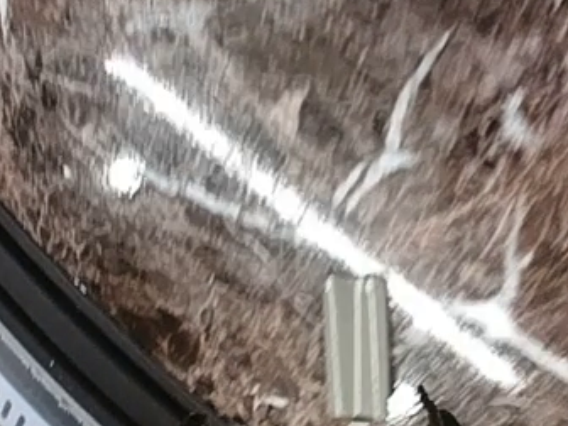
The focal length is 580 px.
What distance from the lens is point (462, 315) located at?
0.198 meters

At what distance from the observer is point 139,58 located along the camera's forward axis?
22.1cm

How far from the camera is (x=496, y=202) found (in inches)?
7.33

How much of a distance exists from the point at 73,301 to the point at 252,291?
94 mm

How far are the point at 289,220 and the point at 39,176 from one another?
0.401ft

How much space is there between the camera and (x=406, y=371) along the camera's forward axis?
21.0cm

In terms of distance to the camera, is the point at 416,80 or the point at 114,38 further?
the point at 114,38

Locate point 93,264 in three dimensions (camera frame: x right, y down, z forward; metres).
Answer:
(-0.085, 0.024, 0.250)

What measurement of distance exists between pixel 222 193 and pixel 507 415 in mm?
138

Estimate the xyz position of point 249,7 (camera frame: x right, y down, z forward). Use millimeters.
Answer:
(-13, -74, 201)

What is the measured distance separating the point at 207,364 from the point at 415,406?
0.087m

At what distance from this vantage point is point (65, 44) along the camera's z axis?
232 mm

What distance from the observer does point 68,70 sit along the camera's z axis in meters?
0.234

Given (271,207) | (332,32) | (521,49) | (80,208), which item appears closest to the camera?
(521,49)

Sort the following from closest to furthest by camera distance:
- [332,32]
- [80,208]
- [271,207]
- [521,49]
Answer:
[521,49] < [332,32] < [271,207] < [80,208]

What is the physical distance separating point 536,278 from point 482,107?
0.203 feet

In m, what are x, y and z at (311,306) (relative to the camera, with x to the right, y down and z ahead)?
(0.010, 0.035, 0.217)

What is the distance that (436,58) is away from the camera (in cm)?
18.3

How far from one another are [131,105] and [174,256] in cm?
6.3

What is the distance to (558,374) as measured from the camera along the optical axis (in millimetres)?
190

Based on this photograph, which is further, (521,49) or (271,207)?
(271,207)

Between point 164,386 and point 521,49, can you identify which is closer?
point 521,49

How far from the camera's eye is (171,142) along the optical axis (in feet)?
0.732
